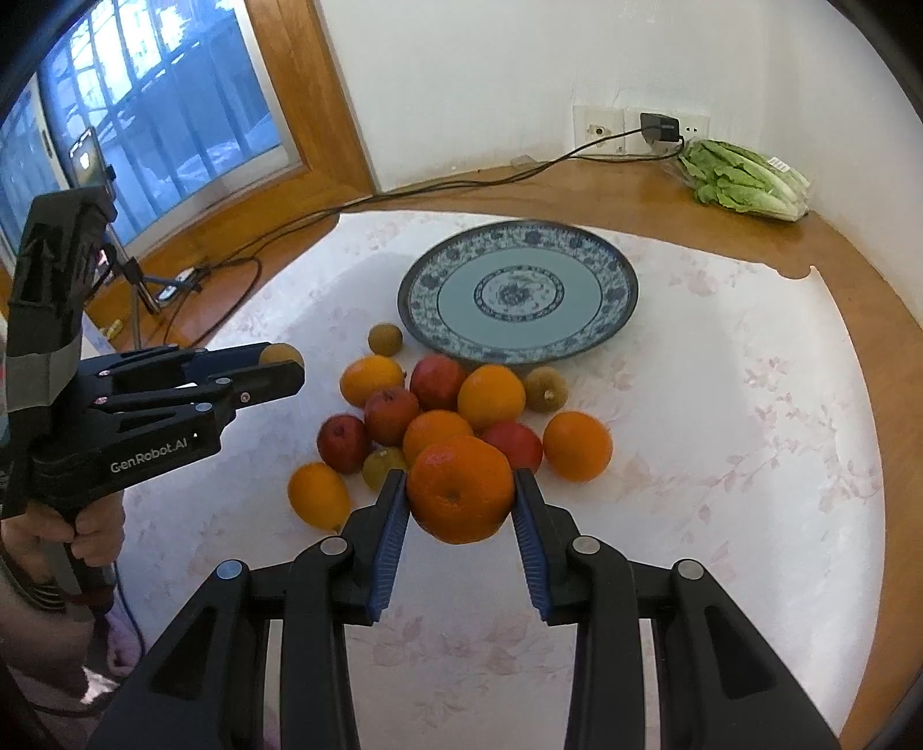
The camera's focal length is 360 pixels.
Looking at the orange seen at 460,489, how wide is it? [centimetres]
About 3.2 cm.

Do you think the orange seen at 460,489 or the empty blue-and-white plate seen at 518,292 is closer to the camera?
The orange.

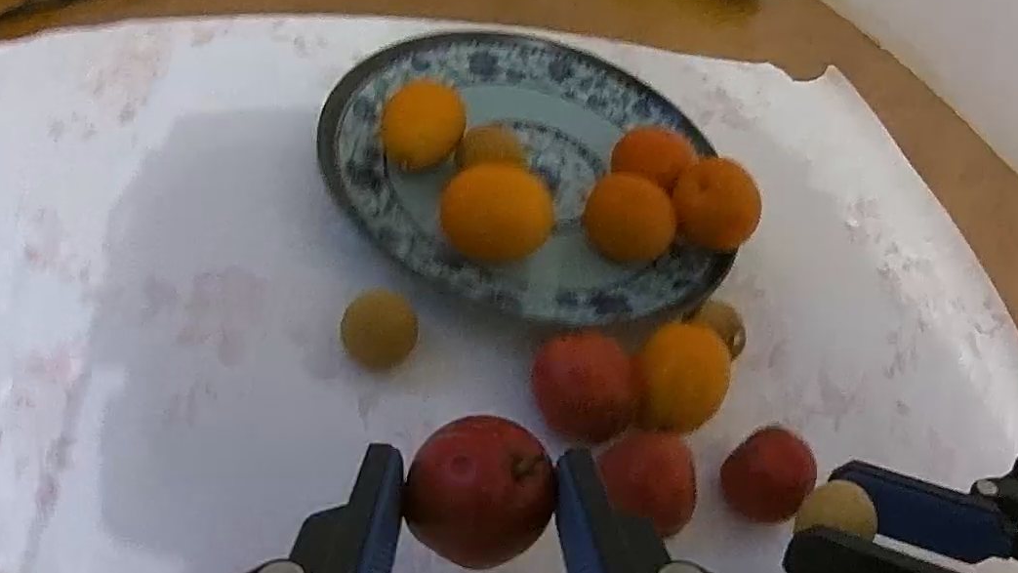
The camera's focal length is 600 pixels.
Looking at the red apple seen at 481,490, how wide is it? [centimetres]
About 3.0 cm.

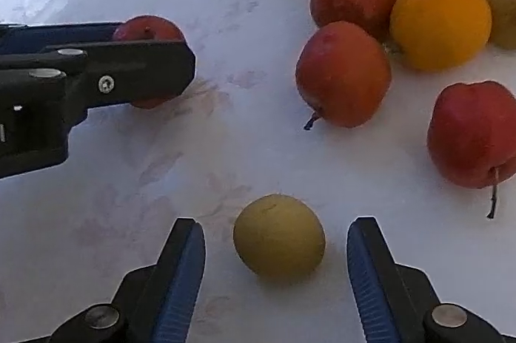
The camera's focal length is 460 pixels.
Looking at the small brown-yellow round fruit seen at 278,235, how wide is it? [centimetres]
About 2.6 cm.

